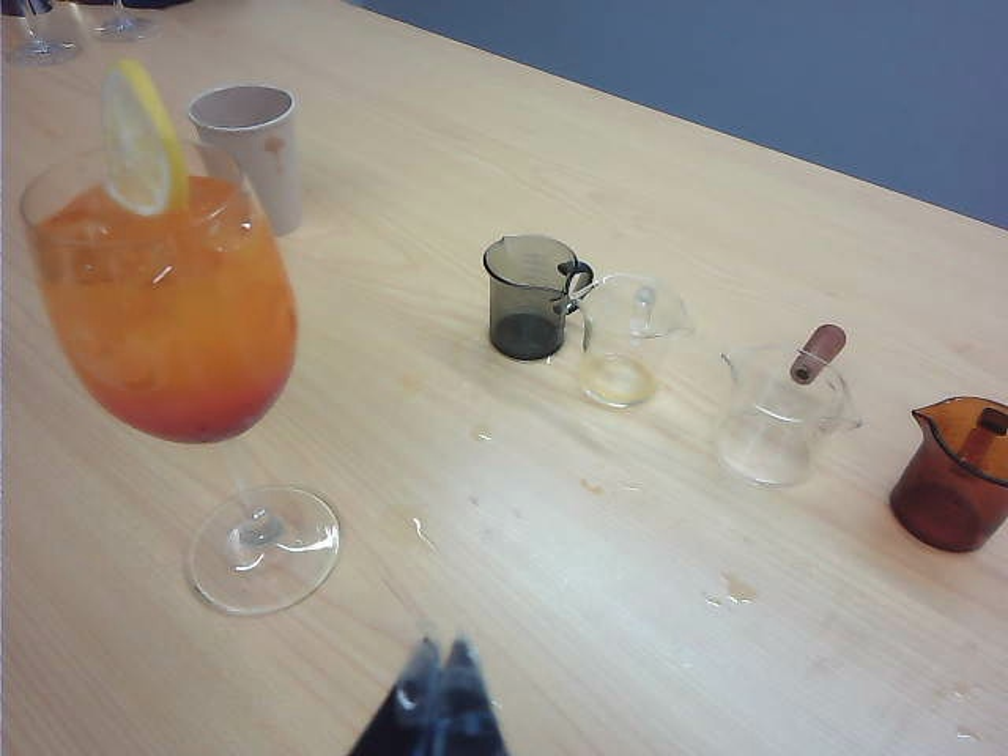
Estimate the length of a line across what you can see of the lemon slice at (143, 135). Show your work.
True size ≈ 4.6 cm
Edge pixels: (140, 64), (148, 215)
Apparent size = √((148 − 140)² + (215 − 64)²) = 151 px
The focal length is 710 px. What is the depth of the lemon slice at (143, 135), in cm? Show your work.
Depth = focal length × true size ÷ apparent size = 710 × 4.6 ÷ 151 = 21.6 cm
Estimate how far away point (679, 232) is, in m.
0.590
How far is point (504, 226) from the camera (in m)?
0.587
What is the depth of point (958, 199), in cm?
62.8
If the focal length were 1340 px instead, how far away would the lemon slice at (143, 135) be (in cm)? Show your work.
Depth = focal length × true size ÷ apparent size = 1340 × 4.6 ÷ 151 = 40.8 cm
